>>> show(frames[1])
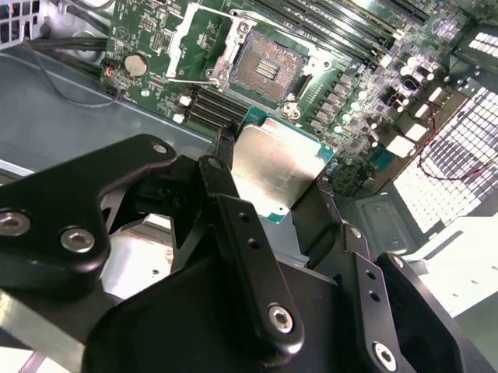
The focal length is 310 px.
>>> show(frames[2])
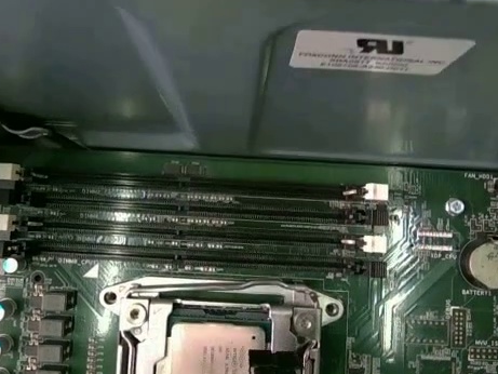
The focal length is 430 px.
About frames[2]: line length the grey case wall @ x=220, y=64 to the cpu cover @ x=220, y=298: 12 cm
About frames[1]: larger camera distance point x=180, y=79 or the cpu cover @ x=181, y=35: point x=180, y=79
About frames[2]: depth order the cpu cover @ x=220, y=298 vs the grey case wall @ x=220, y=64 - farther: the cpu cover
